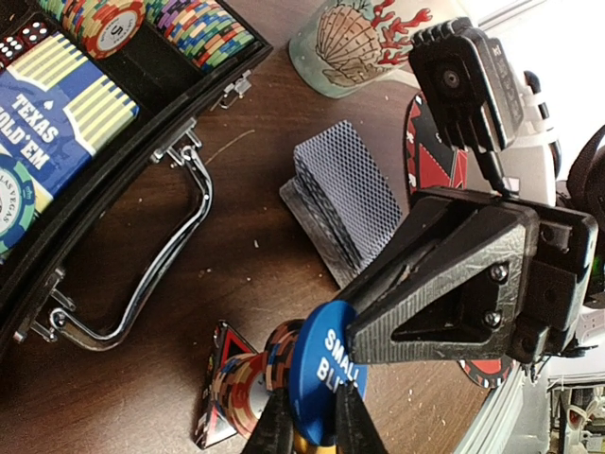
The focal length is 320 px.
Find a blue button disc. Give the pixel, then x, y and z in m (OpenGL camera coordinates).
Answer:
(326, 369), at (0.004, -0.039, -0.088)

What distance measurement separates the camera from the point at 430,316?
0.130m

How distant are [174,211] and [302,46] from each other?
17.1 centimetres

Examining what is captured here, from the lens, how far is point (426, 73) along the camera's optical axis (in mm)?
110

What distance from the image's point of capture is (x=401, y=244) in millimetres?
126

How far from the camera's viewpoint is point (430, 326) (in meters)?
0.121

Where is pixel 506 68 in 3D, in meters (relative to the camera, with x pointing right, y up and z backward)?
(0.074, 0.063, -0.094)

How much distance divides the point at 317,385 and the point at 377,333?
0.029m

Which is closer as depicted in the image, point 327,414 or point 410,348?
point 327,414

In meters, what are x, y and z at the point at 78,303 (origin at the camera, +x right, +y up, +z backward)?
(-0.105, -0.030, -0.115)

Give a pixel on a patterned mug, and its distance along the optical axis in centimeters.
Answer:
(364, 43), 19.8 centimeters

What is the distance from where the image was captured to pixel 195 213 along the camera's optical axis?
0.506 feet

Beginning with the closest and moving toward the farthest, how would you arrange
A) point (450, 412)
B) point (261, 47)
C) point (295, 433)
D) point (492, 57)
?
point (295, 433)
point (492, 57)
point (261, 47)
point (450, 412)

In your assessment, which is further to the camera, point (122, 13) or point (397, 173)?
point (397, 173)

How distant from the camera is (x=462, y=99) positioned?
10.4 cm

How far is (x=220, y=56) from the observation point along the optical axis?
0.492 feet

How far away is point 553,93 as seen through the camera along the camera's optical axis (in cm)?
57.7

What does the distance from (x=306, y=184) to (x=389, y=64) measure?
0.123 m

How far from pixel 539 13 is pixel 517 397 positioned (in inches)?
35.75
